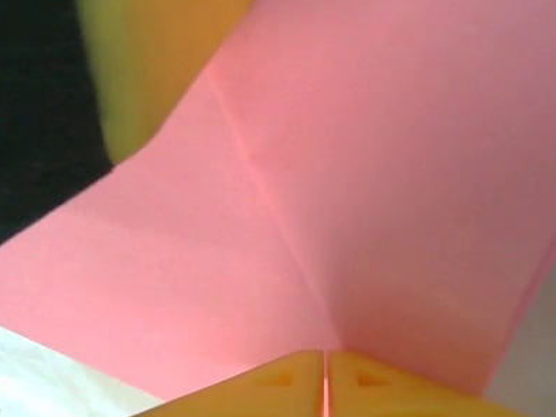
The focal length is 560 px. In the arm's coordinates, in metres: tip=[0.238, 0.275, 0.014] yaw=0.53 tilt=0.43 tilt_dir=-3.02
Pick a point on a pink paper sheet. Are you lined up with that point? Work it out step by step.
Pink paper sheet: pixel (369, 181)
Spot straight below the gripper: (343, 352)
Offset right in the image ≈ 0.004 m
Offset up in the image ≈ 0.032 m
Image right, in the arm's axes = (cos(yaw), sin(yaw)) = (cos(0.53), sin(0.53)) = (0.863, 0.506)
Image up, in the arm's axes = (-sin(yaw), cos(yaw)) = (-0.506, 0.863)
Move = offset right × image right + offset up × image up = 0.004 × (0.863, 0.506) + 0.032 × (-0.506, 0.863) = (-0.013, 0.030) m
Target = tip + move = (0.238, 0.275) + (-0.013, 0.030) = (0.225, 0.305) m
Length of the move = √((-0.013)² + 0.030²) = 0.033 m
Lined up (within 0.02 m)? 0.033 ≥ 0.02, so no
